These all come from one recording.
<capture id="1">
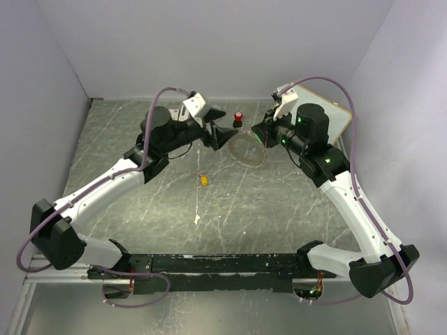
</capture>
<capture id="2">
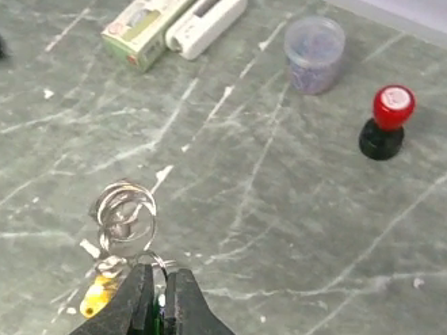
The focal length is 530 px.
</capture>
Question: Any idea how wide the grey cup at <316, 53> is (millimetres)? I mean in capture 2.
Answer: 59 millimetres

